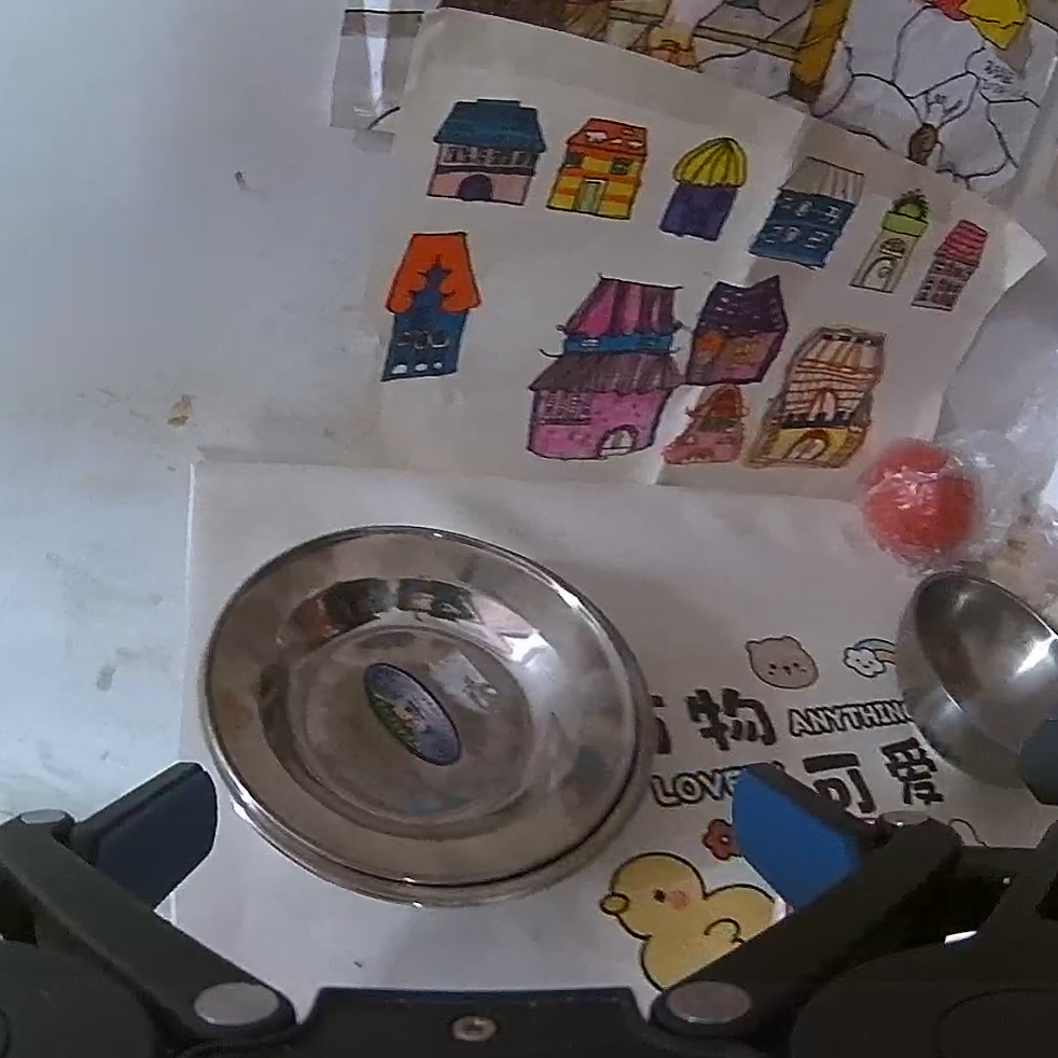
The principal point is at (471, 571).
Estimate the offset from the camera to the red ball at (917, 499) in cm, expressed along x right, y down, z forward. (25.9, -4.5, 41.8)
